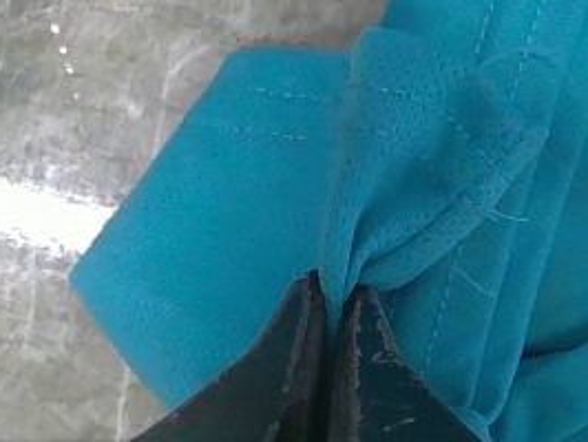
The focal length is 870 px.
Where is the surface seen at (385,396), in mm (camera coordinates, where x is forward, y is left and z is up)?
(94, -10, -19)

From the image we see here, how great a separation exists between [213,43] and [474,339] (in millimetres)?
86

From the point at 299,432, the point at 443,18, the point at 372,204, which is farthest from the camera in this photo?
the point at 443,18

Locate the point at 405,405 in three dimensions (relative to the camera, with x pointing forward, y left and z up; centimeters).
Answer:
(9.1, -1.2, -1.9)

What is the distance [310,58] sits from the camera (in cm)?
18.2

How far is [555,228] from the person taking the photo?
0.638 ft

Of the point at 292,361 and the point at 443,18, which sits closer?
the point at 292,361

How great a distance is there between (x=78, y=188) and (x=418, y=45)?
0.081 meters

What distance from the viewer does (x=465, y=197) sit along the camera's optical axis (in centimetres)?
16.6

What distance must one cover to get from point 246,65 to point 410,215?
51 millimetres

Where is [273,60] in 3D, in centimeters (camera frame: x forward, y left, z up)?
(18.4, 0.4, 3.4)

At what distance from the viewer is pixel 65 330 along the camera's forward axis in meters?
0.200

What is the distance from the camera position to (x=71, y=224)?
0.639ft

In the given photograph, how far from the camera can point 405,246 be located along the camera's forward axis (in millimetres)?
165

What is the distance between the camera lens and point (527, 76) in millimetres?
182

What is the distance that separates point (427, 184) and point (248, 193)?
3.7cm

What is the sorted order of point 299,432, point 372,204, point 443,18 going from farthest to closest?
point 443,18
point 372,204
point 299,432

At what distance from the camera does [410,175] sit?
16.3cm

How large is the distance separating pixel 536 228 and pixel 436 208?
3.7 cm

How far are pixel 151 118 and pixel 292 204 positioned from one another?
0.039m

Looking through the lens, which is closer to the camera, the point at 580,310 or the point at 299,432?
the point at 299,432

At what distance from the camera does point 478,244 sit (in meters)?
0.184
